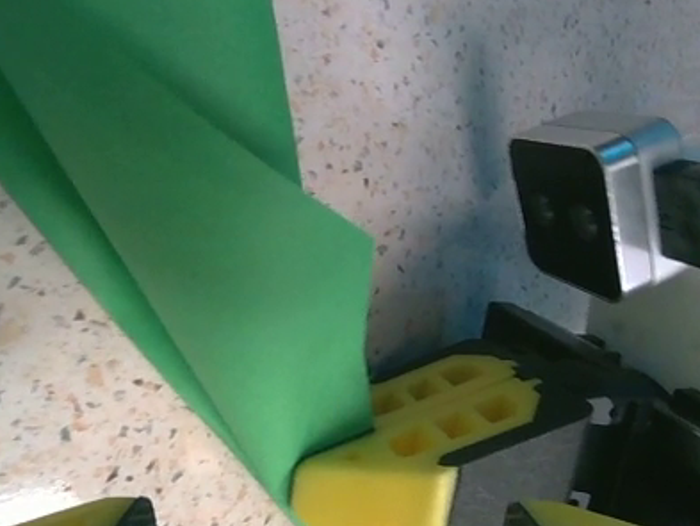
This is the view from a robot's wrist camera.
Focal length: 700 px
[request] What distance is there between point x=180, y=400 and the paper at x=139, y=156 in mm? Number only.
[reply] 57
[request] Compute the norm of the vector from point x=545, y=68 to point x=29, y=512. Use mm. Number only.
[reply] 219
[request] Camera distance of the paper at x=139, y=156 in mm? Number only.
[reply] 119
[request] How far is point x=595, y=279 from where the picture was taken in mm? Number only.
[reply] 180
